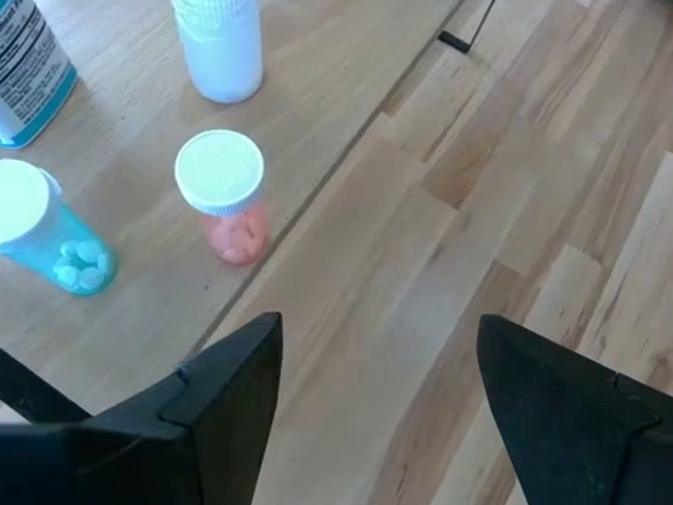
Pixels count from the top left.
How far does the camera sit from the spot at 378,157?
39.0 cm
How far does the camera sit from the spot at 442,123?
40.8 cm
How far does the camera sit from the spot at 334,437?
31.4 cm
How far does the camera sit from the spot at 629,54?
45.6 cm
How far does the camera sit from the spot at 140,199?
20.0 cm
